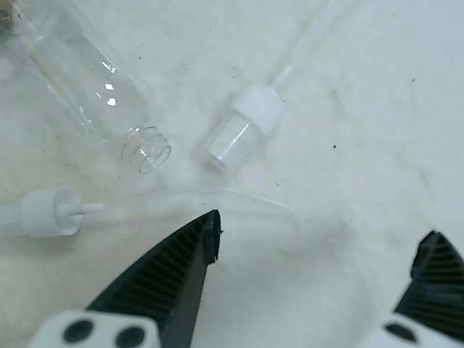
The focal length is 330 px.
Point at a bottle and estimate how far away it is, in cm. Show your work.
Location: (102, 96)
Edges: (59, 102), (113, 53)
Apparent span = sqrt((113 - 59)^2 + (102 - 53)^2) = 73 px
Physical span ≈ 4.0 cm
Distance = focal length * physical span / apparent span = 330 * 4.0 / 73 = 18.1 cm
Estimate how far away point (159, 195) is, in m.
0.16
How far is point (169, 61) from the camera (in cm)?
17.8
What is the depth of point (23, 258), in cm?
16.1
